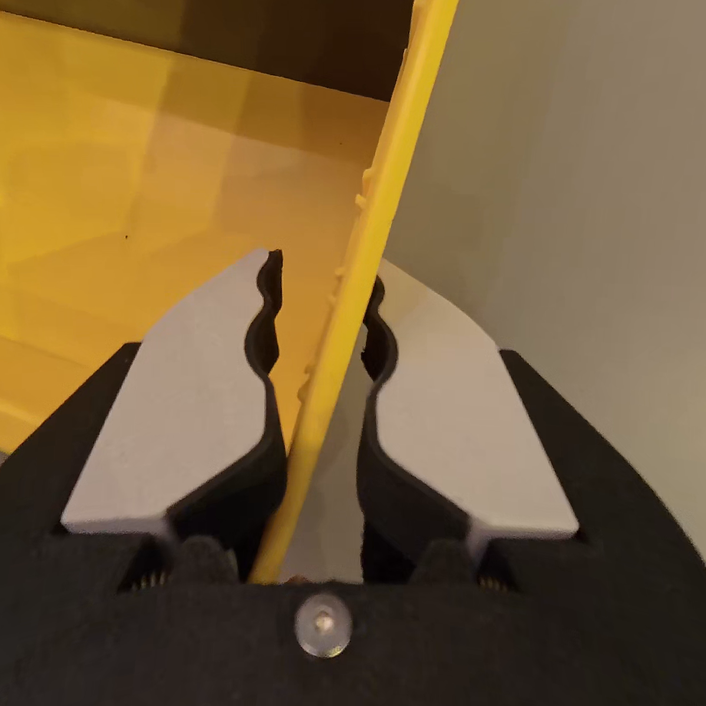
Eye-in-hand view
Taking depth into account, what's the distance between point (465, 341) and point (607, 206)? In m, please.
Around 0.115 m.

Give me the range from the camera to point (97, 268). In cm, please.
The depth is 18.7 cm.

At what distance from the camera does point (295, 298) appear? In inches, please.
Roughly 7.2 in from the viewpoint.

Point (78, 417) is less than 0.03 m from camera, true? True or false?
false

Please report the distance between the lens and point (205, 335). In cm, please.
It's roughly 9.3 cm from the lens.

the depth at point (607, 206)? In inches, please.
Around 6.8 in.

